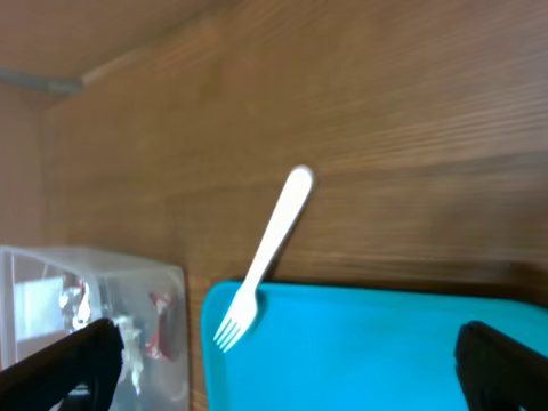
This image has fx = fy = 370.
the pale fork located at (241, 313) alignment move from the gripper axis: 3.9 centimeters to the left, 13.4 centimeters down
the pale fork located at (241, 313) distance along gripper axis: 16.4 centimeters
